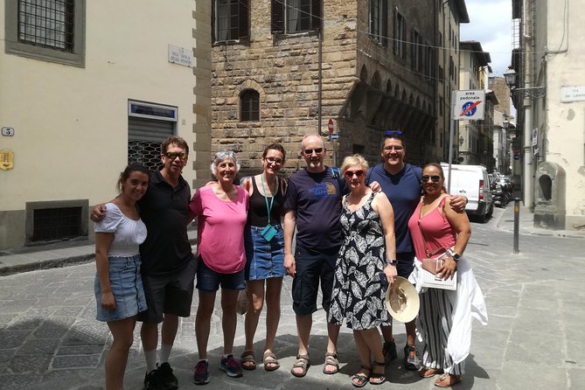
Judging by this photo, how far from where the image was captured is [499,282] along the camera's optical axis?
25.4 ft

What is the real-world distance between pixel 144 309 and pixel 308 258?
1.25 metres

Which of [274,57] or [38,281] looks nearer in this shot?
[38,281]

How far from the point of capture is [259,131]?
20.5 meters

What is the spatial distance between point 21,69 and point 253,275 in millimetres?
7776

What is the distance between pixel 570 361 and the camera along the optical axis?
14.7 ft

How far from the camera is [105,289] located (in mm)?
3275

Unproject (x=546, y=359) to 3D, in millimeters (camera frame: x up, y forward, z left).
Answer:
(-1340, 4531, -2062)

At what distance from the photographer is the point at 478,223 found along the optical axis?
17.8m

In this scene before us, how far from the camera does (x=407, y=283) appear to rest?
3889 millimetres

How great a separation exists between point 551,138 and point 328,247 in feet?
43.1

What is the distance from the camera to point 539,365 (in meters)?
4.38

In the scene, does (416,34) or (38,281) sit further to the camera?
(416,34)

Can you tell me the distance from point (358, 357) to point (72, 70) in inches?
339

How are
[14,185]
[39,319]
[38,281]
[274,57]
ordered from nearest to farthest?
[39,319], [38,281], [14,185], [274,57]

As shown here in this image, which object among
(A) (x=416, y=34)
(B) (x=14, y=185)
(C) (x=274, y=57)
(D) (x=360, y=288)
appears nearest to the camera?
(D) (x=360, y=288)

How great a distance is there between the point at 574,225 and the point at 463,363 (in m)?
12.2

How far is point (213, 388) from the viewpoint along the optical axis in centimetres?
388

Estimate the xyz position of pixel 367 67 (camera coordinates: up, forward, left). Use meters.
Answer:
(4.61, 20.19, -2.72)

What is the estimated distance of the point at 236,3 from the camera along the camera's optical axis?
2059 centimetres

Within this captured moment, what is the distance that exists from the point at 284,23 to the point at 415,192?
16815 millimetres

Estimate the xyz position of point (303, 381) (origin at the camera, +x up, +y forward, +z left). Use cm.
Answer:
(-135, 403, -8)

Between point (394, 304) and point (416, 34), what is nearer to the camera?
point (394, 304)
